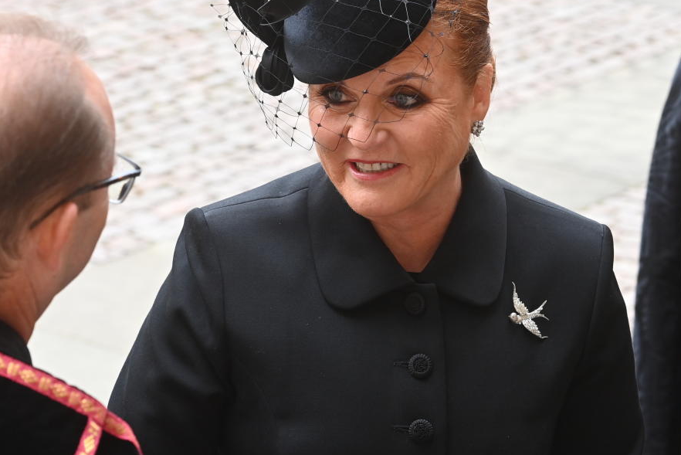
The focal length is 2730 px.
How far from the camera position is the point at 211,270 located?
492 cm

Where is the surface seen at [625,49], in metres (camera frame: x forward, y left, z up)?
(17.33, -1.80, 1.13)

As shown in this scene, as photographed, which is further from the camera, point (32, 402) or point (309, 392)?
point (309, 392)

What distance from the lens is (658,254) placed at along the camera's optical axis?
6.93 meters

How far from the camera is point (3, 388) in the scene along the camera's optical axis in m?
3.46

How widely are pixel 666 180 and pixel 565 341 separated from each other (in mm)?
1959

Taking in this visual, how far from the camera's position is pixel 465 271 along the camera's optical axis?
5064mm

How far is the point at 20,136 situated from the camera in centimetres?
334

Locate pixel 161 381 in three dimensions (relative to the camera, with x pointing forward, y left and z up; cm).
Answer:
(477, 31, -27)

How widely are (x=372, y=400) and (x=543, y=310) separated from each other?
398 mm

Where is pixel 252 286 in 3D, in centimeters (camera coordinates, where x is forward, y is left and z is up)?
(493, 16, -11)

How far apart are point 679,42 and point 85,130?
1425 cm

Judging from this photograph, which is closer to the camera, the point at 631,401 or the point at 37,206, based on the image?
the point at 37,206

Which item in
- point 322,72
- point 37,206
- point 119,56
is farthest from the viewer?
point 119,56

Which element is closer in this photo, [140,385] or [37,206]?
[37,206]

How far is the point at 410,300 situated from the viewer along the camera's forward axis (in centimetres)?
502

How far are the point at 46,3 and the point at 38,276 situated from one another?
46.8 ft

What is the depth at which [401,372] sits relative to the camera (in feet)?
16.2

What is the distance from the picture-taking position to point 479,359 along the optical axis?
499cm

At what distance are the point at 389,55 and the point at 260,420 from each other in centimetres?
71

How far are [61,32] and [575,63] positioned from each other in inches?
523

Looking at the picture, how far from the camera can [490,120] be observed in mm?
15228

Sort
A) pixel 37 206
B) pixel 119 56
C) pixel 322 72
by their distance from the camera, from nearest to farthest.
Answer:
1. pixel 37 206
2. pixel 322 72
3. pixel 119 56
